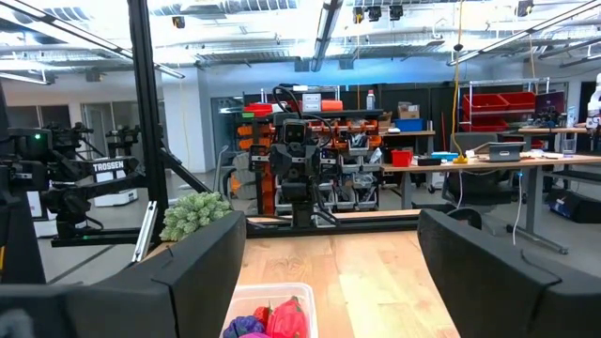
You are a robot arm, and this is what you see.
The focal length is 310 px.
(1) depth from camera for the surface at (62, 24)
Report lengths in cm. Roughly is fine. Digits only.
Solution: 329
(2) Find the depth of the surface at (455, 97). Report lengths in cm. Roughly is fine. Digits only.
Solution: 397
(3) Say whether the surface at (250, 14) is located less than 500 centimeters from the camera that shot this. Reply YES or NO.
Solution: YES.
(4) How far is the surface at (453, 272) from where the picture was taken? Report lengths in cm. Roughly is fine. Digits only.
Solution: 9
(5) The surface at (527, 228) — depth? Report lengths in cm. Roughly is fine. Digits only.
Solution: 295
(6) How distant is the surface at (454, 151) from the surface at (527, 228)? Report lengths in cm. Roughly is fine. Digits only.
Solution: 109
